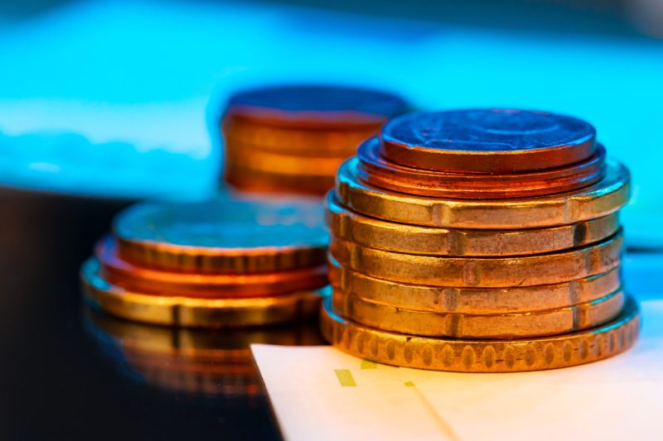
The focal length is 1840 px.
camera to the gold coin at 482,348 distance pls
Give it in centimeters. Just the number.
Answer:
14.0
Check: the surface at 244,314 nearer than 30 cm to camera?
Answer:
Yes.
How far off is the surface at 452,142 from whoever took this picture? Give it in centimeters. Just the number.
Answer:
14.2
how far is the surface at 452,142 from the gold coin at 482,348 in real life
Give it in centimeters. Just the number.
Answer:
1.6
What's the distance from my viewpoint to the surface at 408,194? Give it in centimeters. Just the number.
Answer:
13.9
